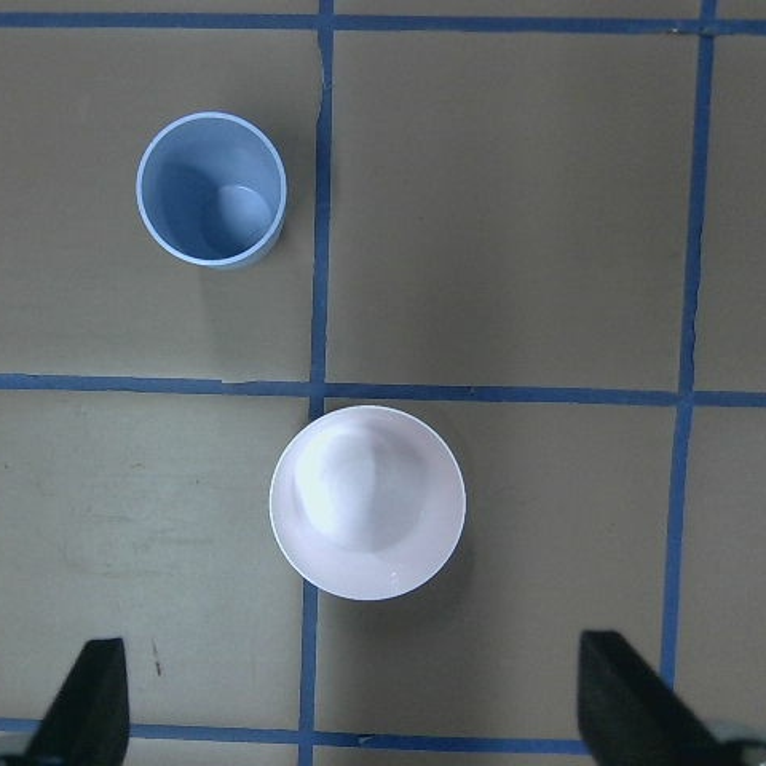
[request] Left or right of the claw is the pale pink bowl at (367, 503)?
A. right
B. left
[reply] A
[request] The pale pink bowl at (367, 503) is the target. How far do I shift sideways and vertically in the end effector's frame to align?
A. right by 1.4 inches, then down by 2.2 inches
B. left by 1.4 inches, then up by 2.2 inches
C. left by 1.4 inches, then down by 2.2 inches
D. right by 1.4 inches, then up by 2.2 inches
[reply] A
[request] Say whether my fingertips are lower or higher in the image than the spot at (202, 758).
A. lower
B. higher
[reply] B
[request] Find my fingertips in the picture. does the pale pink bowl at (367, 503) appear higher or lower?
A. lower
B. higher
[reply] B
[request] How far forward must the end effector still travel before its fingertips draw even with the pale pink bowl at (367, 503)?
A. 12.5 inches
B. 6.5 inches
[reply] A
